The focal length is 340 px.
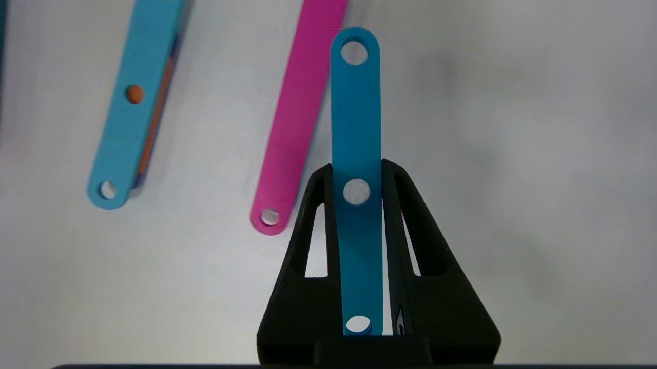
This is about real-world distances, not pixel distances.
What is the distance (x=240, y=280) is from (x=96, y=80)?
0.128 m

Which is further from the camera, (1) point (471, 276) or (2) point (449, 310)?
(1) point (471, 276)

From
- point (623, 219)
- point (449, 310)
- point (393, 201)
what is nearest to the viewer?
point (449, 310)

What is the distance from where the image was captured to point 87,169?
17.5 centimetres

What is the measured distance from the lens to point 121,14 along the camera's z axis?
0.164 m

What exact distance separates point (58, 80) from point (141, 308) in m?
0.128

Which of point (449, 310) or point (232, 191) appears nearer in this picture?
point (449, 310)

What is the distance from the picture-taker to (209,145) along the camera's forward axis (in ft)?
0.568

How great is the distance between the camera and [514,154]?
0.173m

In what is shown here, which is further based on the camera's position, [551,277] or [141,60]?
[551,277]

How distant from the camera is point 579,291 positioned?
0.603ft

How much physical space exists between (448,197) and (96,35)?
0.646ft

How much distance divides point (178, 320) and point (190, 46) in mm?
148

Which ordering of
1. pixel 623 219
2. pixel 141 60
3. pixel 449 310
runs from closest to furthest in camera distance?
1. pixel 449 310
2. pixel 141 60
3. pixel 623 219

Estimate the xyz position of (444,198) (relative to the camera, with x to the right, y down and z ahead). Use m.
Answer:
(0.060, 0.005, 0.176)

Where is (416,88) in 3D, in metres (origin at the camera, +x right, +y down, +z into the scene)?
(0.043, -0.051, 0.169)

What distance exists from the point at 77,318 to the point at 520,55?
0.277 meters

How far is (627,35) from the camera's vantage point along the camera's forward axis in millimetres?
165

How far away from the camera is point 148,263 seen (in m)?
0.183

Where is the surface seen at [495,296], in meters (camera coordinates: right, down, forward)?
(0.090, 0.060, 0.184)

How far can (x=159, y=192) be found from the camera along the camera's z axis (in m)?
0.177

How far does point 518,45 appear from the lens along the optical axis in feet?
0.544

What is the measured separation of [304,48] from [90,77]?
4.38 inches
